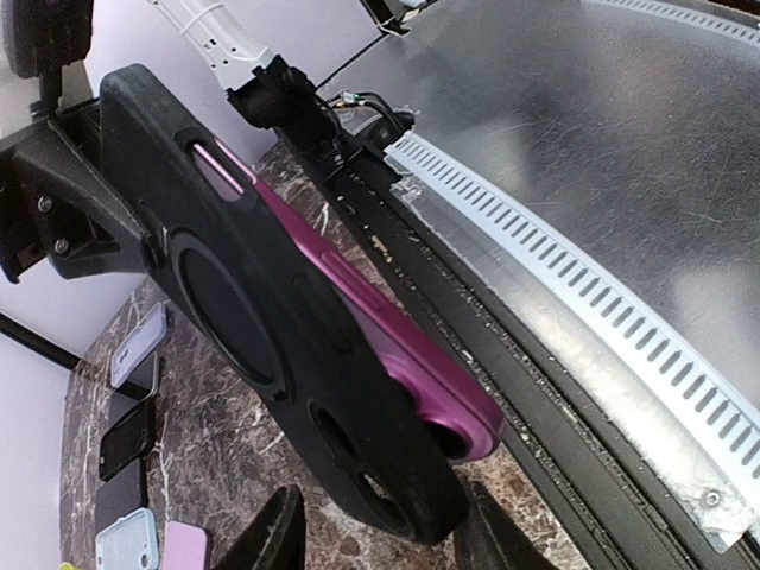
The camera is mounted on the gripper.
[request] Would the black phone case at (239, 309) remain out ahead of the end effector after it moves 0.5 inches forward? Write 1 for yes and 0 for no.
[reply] 1
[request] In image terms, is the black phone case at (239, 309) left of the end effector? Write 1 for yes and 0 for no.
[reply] 1
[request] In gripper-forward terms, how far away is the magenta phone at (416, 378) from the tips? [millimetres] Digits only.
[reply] 11
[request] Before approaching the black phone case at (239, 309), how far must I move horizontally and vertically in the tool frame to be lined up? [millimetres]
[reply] left by 36 / up by 40
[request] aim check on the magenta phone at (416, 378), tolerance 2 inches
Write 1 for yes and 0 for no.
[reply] 1
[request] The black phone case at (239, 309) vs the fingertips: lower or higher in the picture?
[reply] higher
